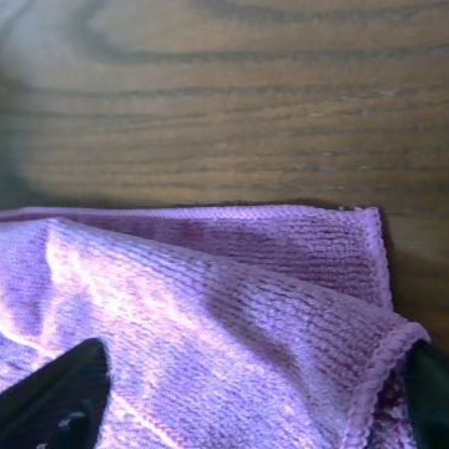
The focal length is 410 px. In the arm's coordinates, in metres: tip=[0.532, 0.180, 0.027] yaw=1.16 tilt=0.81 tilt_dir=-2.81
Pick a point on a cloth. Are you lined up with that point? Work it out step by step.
Cloth: pixel (232, 298)
Where the gripper would land if lowered vertically: (278, 362)
Error right in the picture: about -0.015 m
Error up in the picture: about 0.016 m
Picture right, in the arm's axes = (cos(yaw), sin(yaw)) = (cos(1.16), sin(1.16)) = (0.399, 0.917)
Picture up, in the arm's axes = (-sin(yaw), cos(yaw)) = (-0.917, 0.399)
Move = error right * picture right + error up * picture up = -0.015 * (0.399, 0.917) + 0.016 * (-0.917, 0.399) = (-0.021, -0.007) m
New position = tip + move = (0.532, 0.180) + (-0.021, -0.007) = (0.511, 0.173) m
Length of the move = sqrt((-0.021)^2 + (-0.007)^2) = 0.022 m
Lined up (within 0.02 m)? 0.022 >= 0.02, so no
